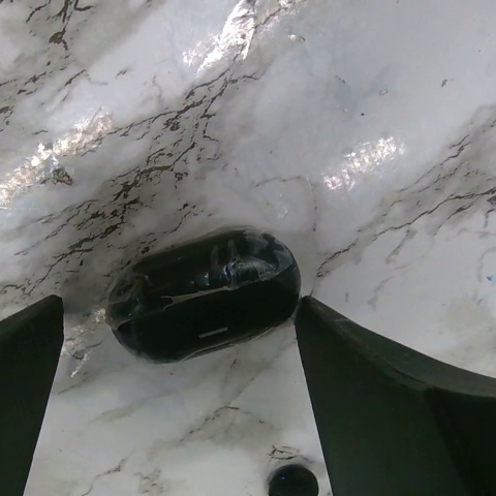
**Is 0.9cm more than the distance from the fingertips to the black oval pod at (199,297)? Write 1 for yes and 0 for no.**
0

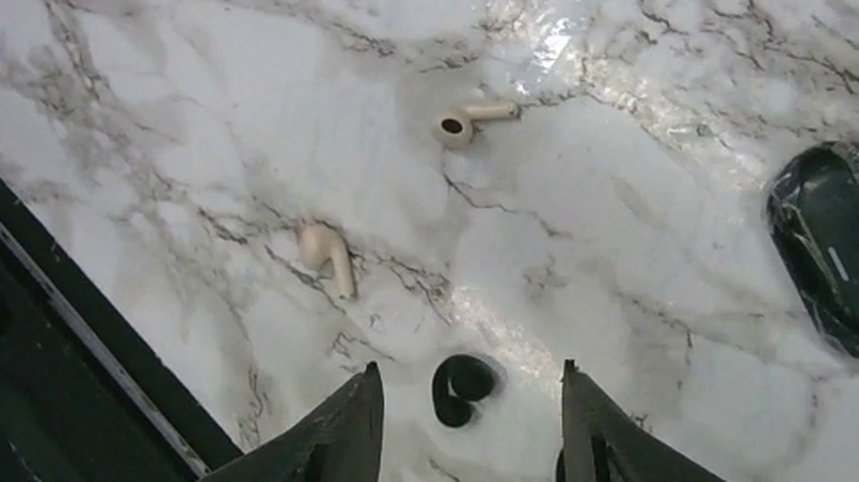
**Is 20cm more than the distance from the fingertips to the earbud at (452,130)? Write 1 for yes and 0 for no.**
1

